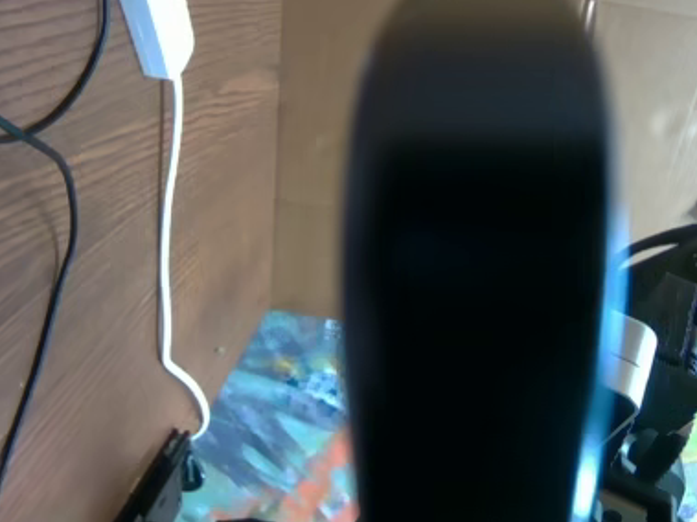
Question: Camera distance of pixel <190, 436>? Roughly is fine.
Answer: ~758 millimetres

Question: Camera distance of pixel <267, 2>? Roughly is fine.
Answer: ~821 millimetres

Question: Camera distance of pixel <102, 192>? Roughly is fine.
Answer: ~498 millimetres

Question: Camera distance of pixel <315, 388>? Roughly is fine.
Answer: ~1187 millimetres

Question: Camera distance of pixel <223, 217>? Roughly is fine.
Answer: ~791 millimetres

